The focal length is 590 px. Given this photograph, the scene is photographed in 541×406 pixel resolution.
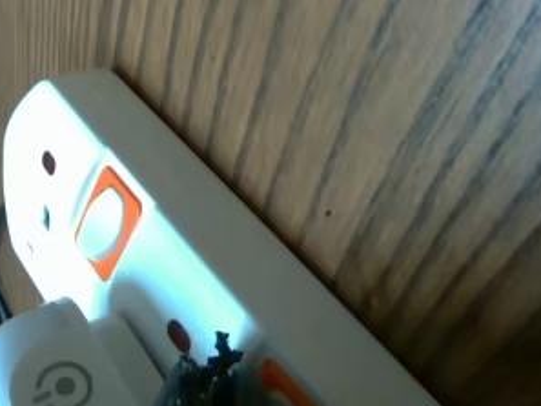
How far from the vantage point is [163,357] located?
0.115 meters

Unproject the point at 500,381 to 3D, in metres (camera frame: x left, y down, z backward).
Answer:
(-0.034, 0.026, -0.091)

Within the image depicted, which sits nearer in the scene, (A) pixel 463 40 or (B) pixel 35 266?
(A) pixel 463 40

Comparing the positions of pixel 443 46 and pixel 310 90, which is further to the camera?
pixel 310 90

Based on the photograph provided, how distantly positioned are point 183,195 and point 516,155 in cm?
6.4

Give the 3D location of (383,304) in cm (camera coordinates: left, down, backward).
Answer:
(-1.9, 1.7, -10.4)

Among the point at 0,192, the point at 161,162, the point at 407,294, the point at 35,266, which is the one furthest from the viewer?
the point at 0,192

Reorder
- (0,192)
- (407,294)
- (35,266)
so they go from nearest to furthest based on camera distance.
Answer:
(407,294) → (35,266) → (0,192)

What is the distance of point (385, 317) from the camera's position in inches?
4.10

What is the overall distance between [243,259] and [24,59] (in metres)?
0.126

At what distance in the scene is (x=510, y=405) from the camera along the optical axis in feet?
0.298

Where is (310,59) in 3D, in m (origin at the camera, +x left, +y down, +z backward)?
(-0.007, -0.024, -0.099)

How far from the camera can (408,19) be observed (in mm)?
83

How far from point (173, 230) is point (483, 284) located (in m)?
0.055

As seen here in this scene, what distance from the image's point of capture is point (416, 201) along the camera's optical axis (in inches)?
3.62

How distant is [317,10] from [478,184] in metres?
0.037

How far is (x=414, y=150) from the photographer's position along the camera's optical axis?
3.51 inches

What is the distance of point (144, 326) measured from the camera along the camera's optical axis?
4.64 inches

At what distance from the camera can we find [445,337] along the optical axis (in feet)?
0.314

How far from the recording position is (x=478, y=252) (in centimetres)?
8.7

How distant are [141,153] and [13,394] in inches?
2.11

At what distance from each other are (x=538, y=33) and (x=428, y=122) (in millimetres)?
19

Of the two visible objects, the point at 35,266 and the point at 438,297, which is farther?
the point at 35,266
